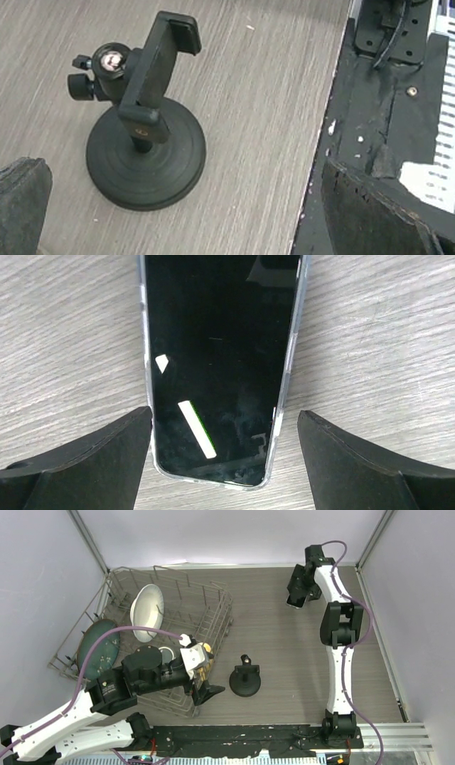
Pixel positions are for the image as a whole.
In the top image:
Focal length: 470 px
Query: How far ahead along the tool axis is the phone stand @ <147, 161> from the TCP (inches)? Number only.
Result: 6.2
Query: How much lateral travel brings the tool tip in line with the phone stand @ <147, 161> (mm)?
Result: 38 left
